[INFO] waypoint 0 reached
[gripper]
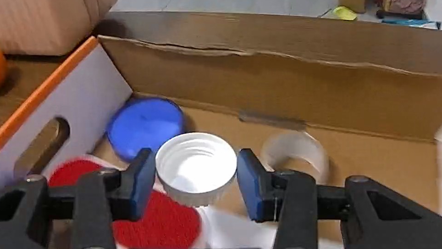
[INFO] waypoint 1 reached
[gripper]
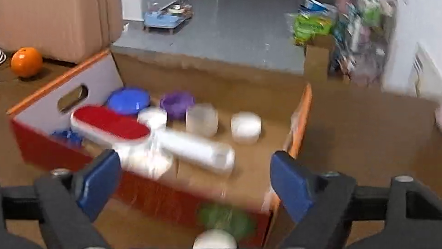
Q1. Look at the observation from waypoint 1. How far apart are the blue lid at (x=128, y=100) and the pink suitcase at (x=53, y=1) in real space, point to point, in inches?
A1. The distance is about 10.0 inches.

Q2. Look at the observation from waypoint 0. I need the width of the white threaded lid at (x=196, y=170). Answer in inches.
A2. I'd say 1.2 inches.

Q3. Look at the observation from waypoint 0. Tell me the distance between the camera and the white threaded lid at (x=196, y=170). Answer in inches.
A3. About 5.1 inches.

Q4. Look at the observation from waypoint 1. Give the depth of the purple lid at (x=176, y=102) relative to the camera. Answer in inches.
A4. 19.8 inches.

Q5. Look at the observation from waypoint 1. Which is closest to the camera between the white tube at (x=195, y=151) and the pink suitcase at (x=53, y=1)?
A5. That's the white tube.

